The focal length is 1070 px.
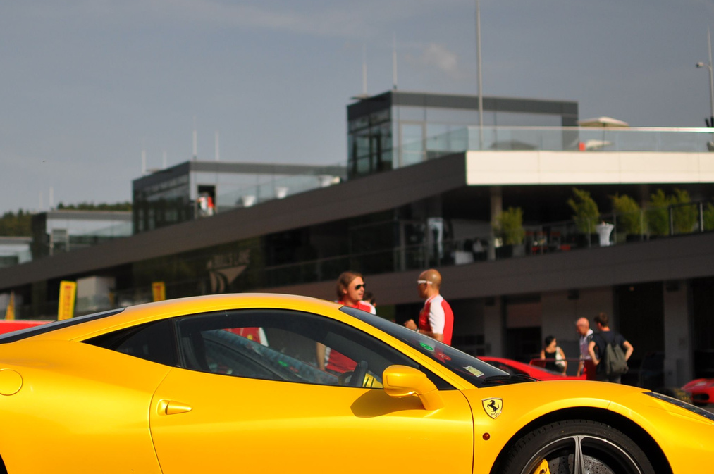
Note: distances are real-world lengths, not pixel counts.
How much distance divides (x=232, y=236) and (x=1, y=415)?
4628 centimetres

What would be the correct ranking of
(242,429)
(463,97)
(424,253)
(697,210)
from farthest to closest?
(463,97)
(424,253)
(697,210)
(242,429)

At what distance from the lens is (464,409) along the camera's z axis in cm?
481

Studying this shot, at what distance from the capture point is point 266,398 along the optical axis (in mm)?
4763

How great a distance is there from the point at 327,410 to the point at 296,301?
0.65 metres

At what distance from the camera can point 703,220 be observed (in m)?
31.3

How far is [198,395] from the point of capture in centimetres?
476

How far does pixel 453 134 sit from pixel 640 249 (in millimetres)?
8548

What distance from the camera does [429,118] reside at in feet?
148

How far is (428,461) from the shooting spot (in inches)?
185

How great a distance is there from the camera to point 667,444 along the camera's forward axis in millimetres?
4882

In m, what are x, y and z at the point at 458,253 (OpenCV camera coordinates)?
(3.56, 0.60, 38.12)

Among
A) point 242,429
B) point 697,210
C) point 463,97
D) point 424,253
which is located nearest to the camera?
point 242,429

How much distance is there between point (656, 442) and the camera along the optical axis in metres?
4.88

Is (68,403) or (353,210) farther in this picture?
(353,210)

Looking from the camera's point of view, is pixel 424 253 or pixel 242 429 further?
pixel 424 253

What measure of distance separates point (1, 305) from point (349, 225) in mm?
36048

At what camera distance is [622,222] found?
33.4 metres

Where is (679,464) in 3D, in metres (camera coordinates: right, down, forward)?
(1.43, 1.01, 4.86)

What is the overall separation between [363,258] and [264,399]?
3778 centimetres

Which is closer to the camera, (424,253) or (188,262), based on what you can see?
(424,253)

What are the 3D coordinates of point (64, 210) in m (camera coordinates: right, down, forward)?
(-18.95, -1.69, 68.61)

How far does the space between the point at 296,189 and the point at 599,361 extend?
31.8 m
